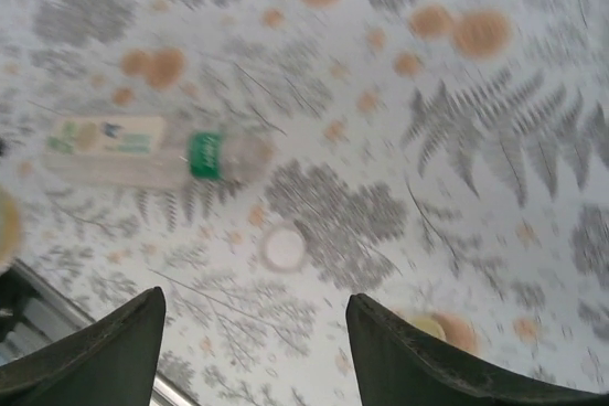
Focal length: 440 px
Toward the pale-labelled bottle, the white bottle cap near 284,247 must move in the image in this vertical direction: up.
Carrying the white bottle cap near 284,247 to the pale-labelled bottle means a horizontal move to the left in the frame.
